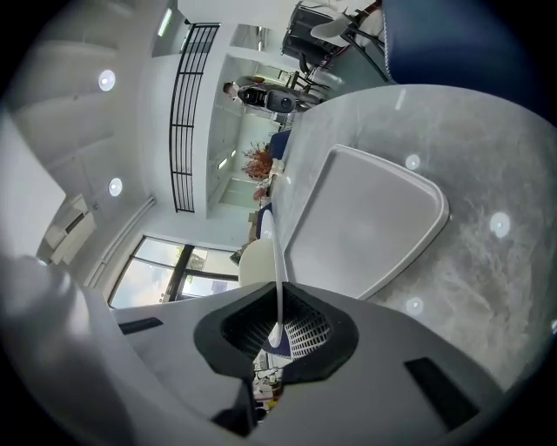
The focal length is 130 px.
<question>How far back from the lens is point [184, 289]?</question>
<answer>114.3 inches</answer>
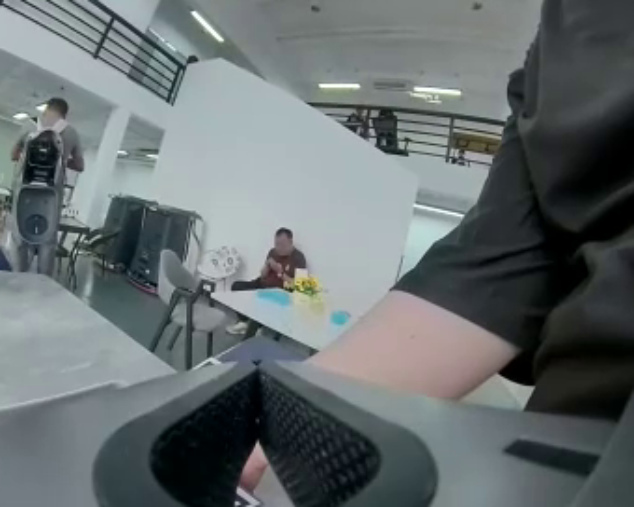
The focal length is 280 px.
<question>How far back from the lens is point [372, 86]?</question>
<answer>253.3 inches</answer>
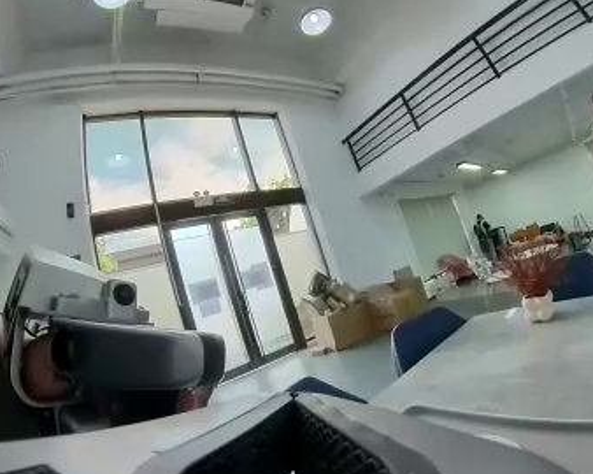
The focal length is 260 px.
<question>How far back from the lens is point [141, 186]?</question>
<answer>146.2 inches</answer>
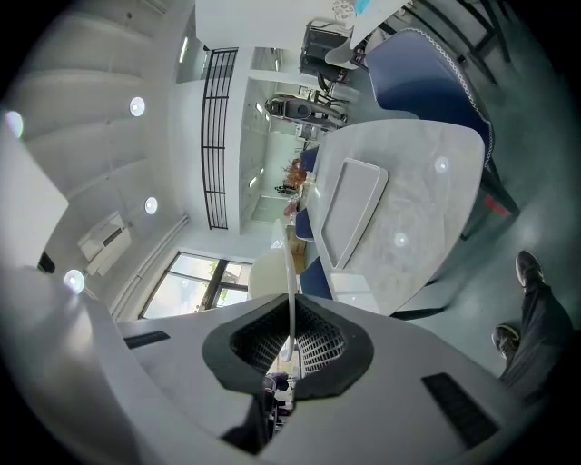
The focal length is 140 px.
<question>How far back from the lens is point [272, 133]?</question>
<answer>214.3 inches</answer>
